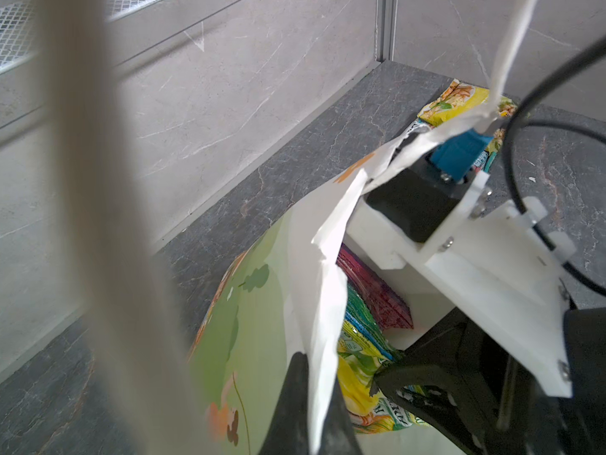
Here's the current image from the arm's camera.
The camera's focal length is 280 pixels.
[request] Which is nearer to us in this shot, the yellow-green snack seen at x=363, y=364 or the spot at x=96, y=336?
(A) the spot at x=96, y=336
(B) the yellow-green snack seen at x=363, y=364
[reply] B
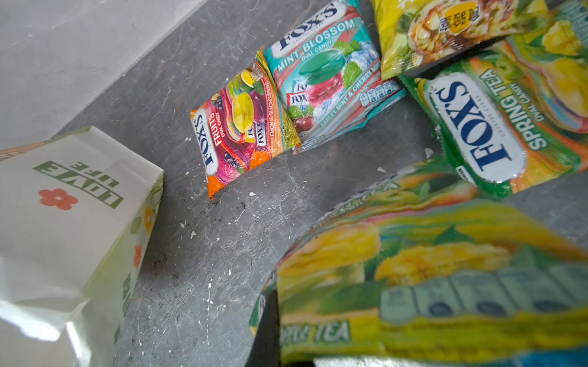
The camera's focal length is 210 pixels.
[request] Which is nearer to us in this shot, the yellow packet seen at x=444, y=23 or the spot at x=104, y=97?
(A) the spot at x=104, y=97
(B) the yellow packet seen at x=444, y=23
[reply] B
